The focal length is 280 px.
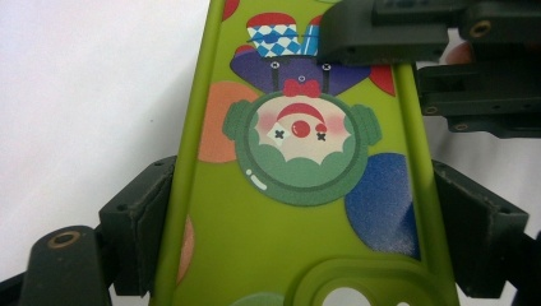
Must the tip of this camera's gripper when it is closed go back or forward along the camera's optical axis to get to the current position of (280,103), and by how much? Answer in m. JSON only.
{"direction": "back", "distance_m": 0.032}

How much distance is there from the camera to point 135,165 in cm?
16.1

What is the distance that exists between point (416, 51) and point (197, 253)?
8.1 centimetres

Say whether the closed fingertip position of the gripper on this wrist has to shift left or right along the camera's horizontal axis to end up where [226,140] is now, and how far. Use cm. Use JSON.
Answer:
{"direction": "left", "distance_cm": 2.2}

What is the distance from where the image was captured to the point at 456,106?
117mm

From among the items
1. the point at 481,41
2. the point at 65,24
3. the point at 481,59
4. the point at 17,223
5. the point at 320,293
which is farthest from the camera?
the point at 65,24

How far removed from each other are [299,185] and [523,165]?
0.188 m

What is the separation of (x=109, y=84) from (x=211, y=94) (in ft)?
0.421

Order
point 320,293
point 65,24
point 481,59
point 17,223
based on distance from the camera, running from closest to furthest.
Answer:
point 320,293, point 481,59, point 17,223, point 65,24

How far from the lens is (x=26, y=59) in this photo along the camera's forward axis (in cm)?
17.9

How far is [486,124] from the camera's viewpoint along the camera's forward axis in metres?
0.126

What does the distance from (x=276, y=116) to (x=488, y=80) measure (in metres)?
0.098

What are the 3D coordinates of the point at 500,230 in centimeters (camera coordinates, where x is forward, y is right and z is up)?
(5.7, 4.8, -1.6)

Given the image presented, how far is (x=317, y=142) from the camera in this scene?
7.7 cm

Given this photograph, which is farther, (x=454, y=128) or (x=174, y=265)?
(x=454, y=128)

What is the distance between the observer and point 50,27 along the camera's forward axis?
0.616ft

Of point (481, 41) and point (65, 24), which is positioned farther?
point (65, 24)

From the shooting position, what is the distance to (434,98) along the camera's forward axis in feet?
0.388

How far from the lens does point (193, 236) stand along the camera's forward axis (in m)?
0.069

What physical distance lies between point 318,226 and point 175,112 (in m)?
0.133

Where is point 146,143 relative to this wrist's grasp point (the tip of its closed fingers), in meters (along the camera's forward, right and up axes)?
(0.052, -0.084, 0.013)

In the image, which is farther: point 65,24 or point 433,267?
point 65,24

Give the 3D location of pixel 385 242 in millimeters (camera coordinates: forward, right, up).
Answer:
(67, 28, -22)

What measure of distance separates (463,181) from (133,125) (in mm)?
167

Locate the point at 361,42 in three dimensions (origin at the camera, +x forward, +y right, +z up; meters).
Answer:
(0.078, 0.026, 0.031)

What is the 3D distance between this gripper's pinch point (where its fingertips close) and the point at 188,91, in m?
0.102

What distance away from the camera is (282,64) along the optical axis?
0.087m
